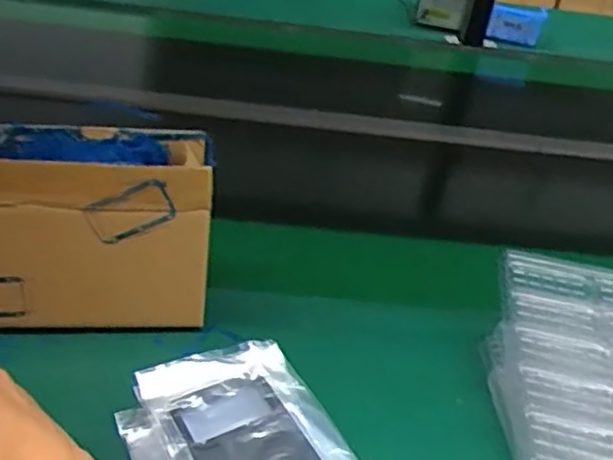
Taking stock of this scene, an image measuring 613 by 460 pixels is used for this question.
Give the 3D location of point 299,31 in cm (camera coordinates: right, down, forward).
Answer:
(-1.3, -37.0, 130.0)

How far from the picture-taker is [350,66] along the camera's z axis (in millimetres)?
1300

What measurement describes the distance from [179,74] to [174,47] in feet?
0.232

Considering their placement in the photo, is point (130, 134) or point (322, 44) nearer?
point (130, 134)

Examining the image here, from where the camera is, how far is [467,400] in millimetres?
565

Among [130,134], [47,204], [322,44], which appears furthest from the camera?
[322,44]

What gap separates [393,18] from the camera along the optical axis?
1.699 m

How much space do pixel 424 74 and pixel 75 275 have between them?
3.154 ft

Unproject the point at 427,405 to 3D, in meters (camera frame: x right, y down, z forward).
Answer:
(0.097, 0.142, 0.565)

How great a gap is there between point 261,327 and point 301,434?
15.4cm

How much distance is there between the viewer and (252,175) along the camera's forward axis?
66.97 inches

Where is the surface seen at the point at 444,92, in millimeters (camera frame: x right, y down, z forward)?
(280, -280, 1425)

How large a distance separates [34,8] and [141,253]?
3.094 feet

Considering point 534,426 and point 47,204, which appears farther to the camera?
point 47,204

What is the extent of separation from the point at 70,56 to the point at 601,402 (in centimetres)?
103.5

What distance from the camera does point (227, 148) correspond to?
160.5 centimetres

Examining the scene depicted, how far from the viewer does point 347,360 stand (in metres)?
0.599

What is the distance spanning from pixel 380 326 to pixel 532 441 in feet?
0.696

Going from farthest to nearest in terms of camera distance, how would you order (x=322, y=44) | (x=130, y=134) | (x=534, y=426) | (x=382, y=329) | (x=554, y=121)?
(x=554, y=121), (x=322, y=44), (x=382, y=329), (x=130, y=134), (x=534, y=426)

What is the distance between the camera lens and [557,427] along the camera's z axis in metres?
0.459

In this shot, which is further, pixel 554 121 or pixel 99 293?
pixel 554 121

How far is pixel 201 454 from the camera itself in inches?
17.50

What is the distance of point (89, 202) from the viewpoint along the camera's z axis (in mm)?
514
